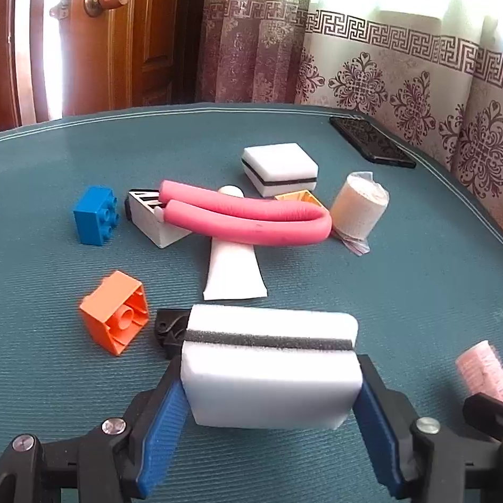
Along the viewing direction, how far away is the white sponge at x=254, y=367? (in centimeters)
Roughly 9.5 cm.
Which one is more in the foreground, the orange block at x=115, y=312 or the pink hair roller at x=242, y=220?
The orange block.
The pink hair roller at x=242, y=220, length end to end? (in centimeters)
Roughly 10.5 cm.
